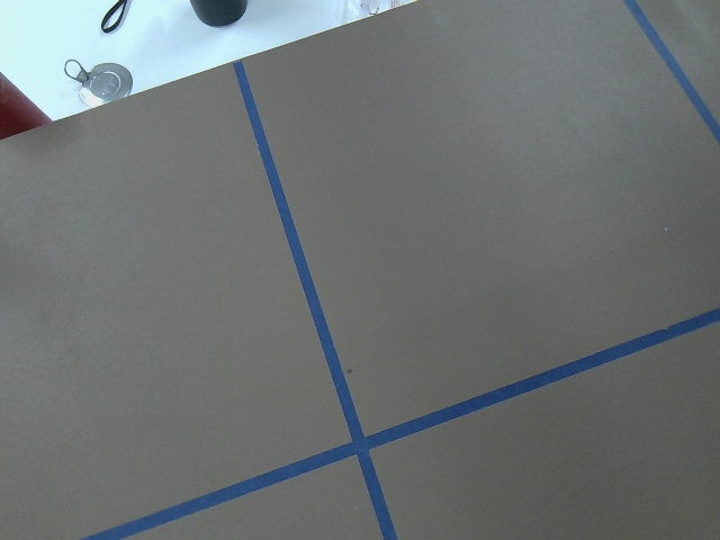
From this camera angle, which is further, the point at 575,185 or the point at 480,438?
the point at 575,185

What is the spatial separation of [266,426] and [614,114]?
1.408 feet

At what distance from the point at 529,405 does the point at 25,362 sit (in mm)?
437

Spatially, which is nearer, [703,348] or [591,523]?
[591,523]

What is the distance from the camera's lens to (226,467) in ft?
1.394

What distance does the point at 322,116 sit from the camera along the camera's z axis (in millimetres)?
517

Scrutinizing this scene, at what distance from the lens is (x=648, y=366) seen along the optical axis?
426 mm

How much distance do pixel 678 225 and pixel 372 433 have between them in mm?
323

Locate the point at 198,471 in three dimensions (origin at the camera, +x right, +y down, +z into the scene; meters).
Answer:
(-0.131, 0.163, 0.425)

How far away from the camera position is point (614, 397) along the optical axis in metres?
0.421

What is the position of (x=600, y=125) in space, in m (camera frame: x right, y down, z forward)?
(0.227, -0.139, 0.494)

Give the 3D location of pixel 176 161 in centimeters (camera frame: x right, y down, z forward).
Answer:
(-18.1, -10.9, 51.4)

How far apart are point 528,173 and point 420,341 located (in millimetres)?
187

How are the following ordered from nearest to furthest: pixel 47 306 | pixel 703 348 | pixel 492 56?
pixel 703 348
pixel 47 306
pixel 492 56

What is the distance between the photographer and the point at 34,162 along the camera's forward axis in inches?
20.65

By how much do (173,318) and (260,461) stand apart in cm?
14.7

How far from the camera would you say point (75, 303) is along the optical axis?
47.6 centimetres

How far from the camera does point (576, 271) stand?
45.4cm

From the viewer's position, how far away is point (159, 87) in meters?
0.541

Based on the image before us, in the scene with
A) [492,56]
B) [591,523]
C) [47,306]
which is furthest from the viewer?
[492,56]

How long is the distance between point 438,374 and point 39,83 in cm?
63.4

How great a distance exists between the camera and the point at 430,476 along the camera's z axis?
0.413 metres

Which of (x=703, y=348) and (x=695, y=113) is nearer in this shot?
(x=703, y=348)
